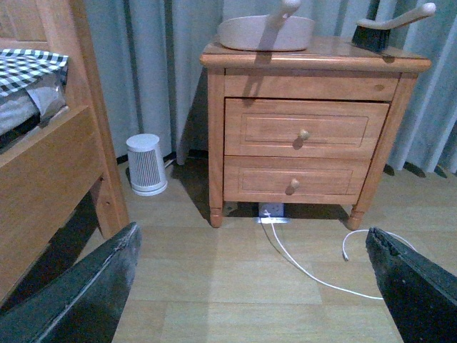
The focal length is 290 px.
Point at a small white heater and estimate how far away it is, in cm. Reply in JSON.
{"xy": [147, 164], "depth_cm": 92.5}
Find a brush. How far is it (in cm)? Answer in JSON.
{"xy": [390, 26], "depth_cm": 58.7}
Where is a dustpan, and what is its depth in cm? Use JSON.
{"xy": [266, 31], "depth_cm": 57.9}
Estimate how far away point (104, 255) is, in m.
0.082
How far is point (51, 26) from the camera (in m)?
0.507
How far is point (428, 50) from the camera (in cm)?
84.9
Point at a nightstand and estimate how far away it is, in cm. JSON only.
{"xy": [308, 136], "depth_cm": 68.2}
